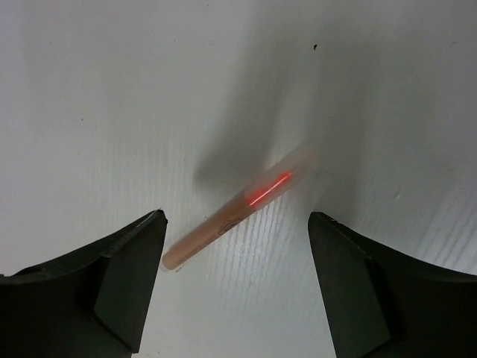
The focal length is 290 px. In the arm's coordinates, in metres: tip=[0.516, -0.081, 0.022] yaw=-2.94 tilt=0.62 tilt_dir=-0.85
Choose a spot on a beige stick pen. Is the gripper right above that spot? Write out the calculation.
Beige stick pen: pixel (295, 165)
Spot straight below the gripper: (244, 208)
Offset right in the picture ≈ 0.026 m
Offset up in the picture ≈ 0.026 m
Picture right, in the arm's axes = (cos(yaw), sin(yaw)) = (cos(-2.94), sin(-2.94)) = (-0.980, -0.200)
Picture up, in the arm's axes = (-sin(yaw), cos(yaw)) = (0.200, -0.980)
Move = offset right × picture right + offset up × picture up = 0.026 × (-0.980, -0.200) + 0.026 × (0.200, -0.980) = (-0.020, -0.031) m
Goal = tip + move = (0.516, -0.081) + (-0.020, -0.031) = (0.496, -0.112) m
Distance to move = √((-0.020)² + (-0.031)²) = 0.037 m
Lined up (within 0.02 m)? 0.037 ≥ 0.02, so no
